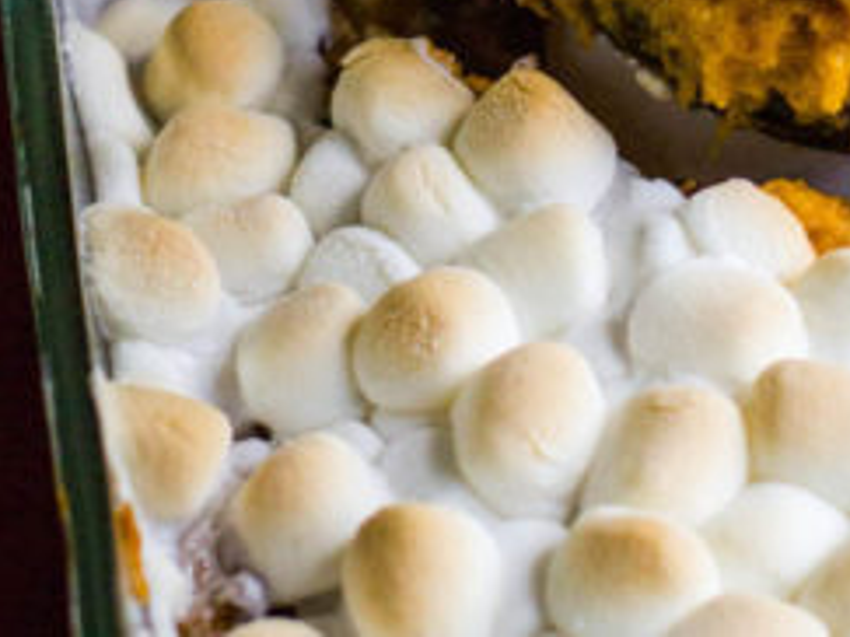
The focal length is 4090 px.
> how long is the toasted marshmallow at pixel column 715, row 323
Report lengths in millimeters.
approximately 15mm
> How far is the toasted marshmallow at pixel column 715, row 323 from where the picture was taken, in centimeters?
approximately 35.1cm
